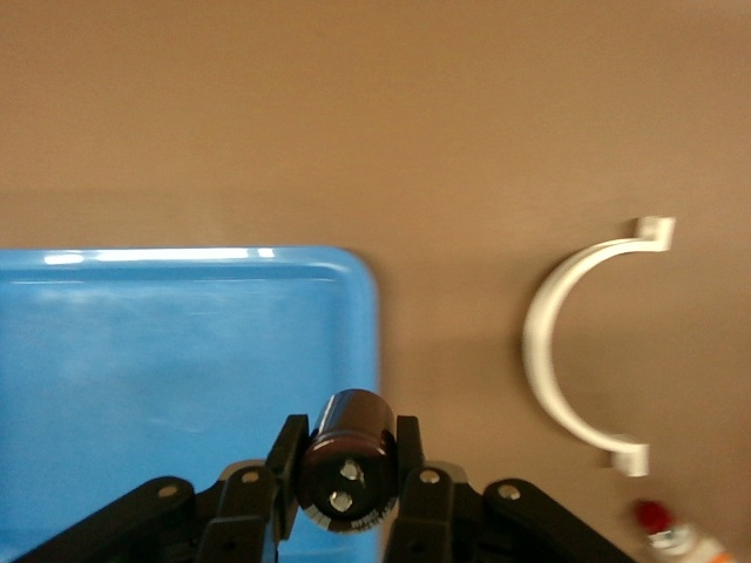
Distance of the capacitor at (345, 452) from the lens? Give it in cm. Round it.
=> About 13 cm from the camera.
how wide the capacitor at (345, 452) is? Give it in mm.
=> 28 mm wide.
